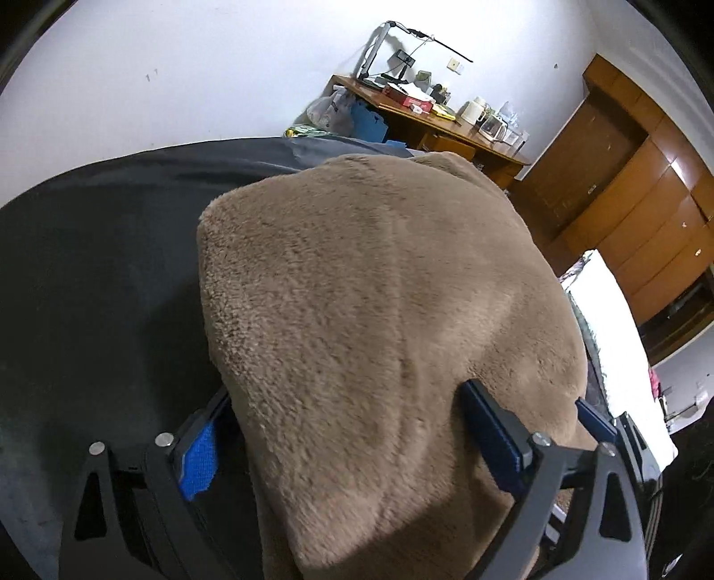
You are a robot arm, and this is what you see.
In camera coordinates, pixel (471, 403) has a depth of 8.5 cm.
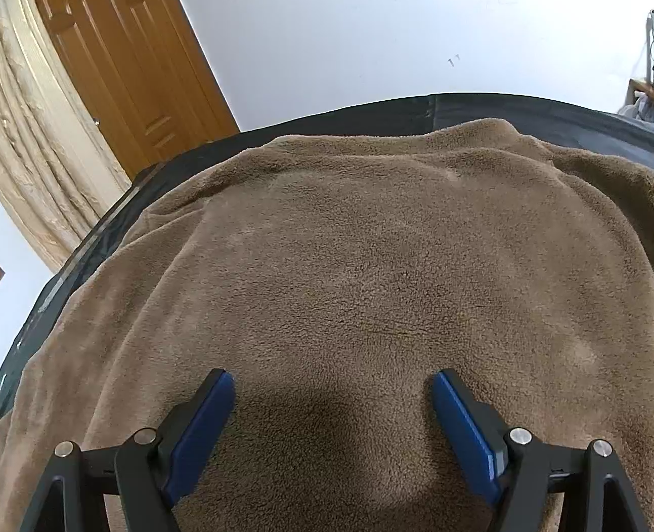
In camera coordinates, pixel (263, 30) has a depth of 124.7 cm.
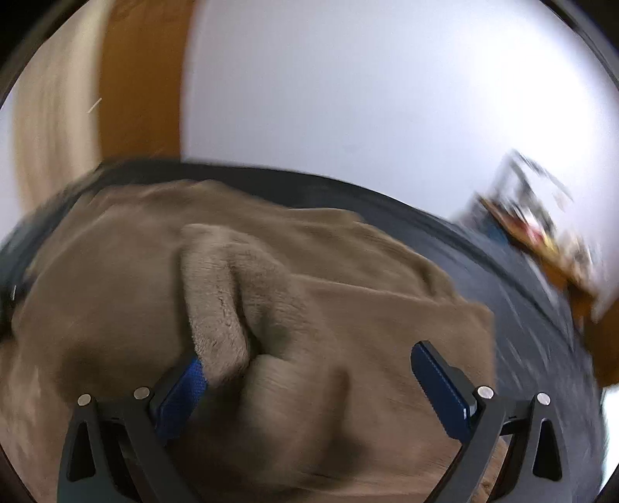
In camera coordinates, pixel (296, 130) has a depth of 127.8 cm.
